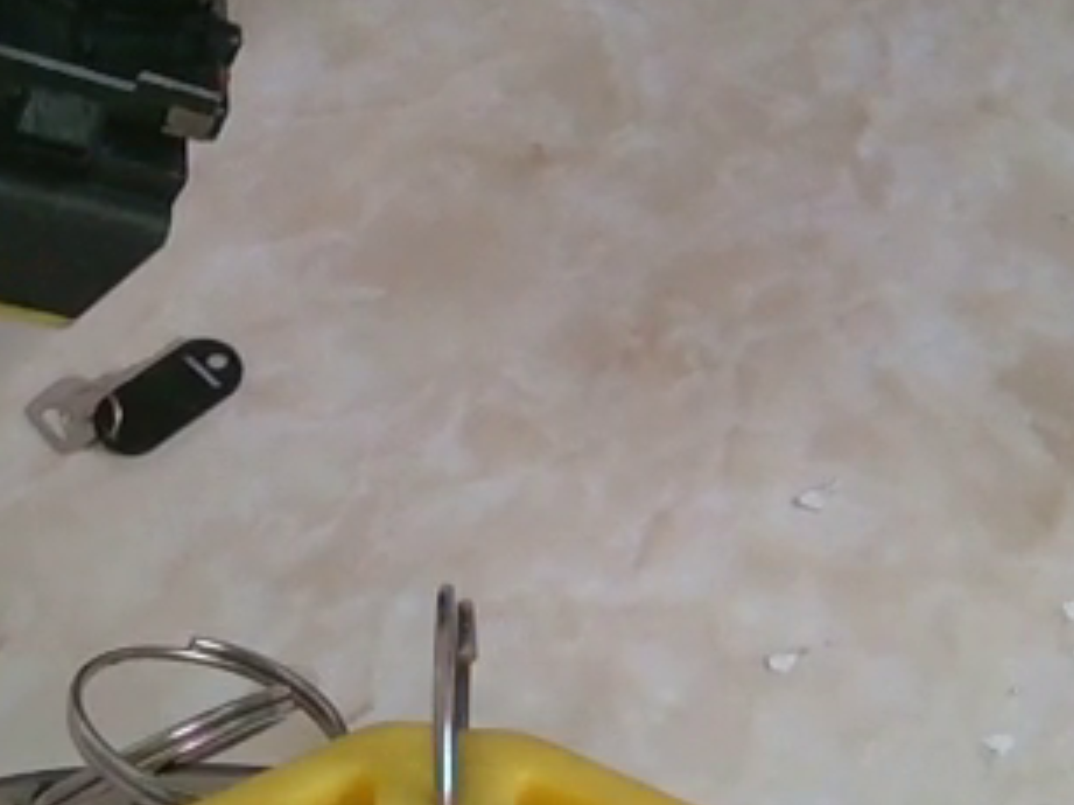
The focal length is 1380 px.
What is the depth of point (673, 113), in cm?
48.8
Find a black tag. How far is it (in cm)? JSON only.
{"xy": [197, 372], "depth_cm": 40.2}
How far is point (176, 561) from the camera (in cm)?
36.6
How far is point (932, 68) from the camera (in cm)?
50.8
